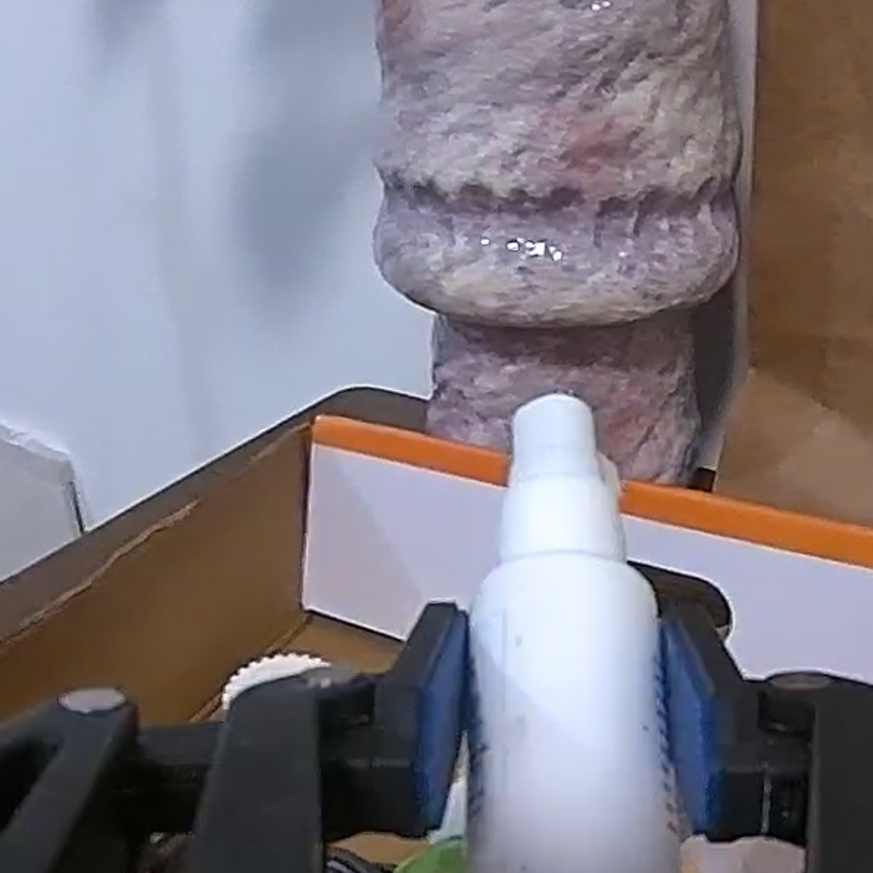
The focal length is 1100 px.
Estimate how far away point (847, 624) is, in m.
0.283
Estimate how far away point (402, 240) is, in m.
0.370
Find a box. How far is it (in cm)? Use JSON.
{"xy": [190, 586], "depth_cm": 30.1}
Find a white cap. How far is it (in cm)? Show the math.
Position in the image: (558, 493)
Edge pixels: (509, 478), (611, 475)
Size in the image = √((611 − 509)² + (478 − 475)²) = 102 px
Physical size ≈ 1.4 cm
Distance = focal length × physical size ÷ size in the image = 1100 × 1.4 ÷ 102 = 15.1 cm
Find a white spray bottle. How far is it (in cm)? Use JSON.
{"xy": [574, 832], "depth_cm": 10.3}
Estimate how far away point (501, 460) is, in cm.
32.0
